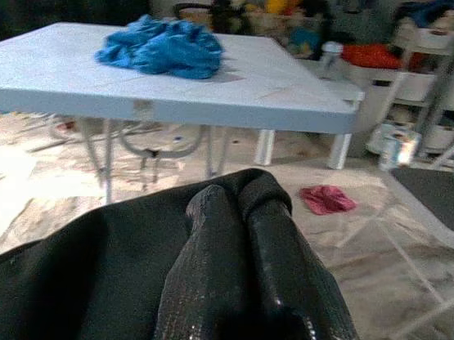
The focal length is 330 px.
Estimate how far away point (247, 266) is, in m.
0.063
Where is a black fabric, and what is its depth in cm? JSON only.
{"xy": [429, 192], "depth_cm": 97.4}
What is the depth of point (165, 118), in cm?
56.2
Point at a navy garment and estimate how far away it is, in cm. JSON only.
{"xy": [177, 48], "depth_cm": 63.1}
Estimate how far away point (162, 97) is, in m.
0.550
